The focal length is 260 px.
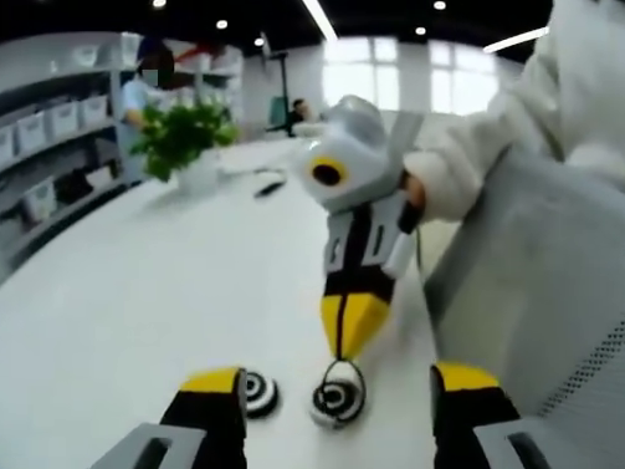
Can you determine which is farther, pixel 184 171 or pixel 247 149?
pixel 247 149

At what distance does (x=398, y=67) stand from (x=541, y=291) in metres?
5.09

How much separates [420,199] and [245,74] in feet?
17.26

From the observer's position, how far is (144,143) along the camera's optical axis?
2.068 ft

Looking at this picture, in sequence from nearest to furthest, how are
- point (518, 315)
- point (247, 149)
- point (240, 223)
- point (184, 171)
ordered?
point (518, 315), point (240, 223), point (184, 171), point (247, 149)

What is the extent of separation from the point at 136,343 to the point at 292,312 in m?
0.20

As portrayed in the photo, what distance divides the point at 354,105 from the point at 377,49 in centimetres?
510.2

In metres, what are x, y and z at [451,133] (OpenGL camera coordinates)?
(0.149, 0.112, -0.245)

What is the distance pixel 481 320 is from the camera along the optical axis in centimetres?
20.7

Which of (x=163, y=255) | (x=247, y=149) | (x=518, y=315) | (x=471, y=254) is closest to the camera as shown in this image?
(x=518, y=315)

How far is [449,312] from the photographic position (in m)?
0.26

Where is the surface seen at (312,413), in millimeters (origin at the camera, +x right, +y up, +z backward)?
(-2, -127, -158)

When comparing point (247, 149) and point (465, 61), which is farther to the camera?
point (465, 61)

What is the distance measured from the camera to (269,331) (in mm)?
259

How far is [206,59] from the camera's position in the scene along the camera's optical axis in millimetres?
2800

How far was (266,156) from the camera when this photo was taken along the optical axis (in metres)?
1.23

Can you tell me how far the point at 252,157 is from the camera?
1228mm

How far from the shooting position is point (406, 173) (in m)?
0.22

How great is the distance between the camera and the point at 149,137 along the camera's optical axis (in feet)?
2.10

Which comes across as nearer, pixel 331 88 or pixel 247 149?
pixel 247 149

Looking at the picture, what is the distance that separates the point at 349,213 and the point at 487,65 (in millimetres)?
5587

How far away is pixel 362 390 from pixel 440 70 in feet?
17.36

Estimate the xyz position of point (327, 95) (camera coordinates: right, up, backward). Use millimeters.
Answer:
(234, 2580, -4418)
